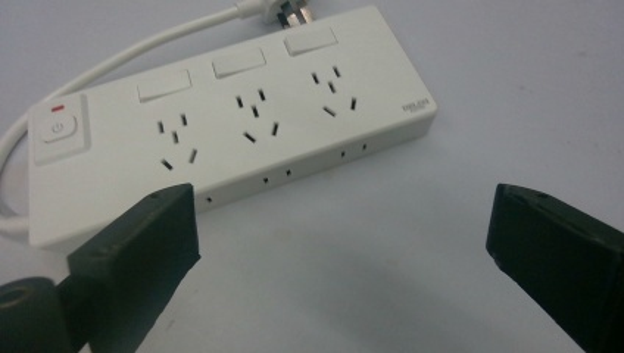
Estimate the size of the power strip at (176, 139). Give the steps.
Actual size ≈ 21.1 cm
Edge pixels: (28, 185), (414, 68)
Size in the image = √((414 - 28)² + (185 - 68)²) = 403 px
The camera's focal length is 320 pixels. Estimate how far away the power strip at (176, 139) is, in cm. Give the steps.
Depth = focal length × actual size / size in the image = 320 × 21.1 / 403 = 16.8 cm
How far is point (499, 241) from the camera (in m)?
0.088
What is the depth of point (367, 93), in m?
0.173
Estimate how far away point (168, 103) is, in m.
0.175
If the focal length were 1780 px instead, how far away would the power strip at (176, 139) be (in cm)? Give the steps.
Depth = focal length × actual size / size in the image = 1780 × 21.1 / 403 = 93.2 cm
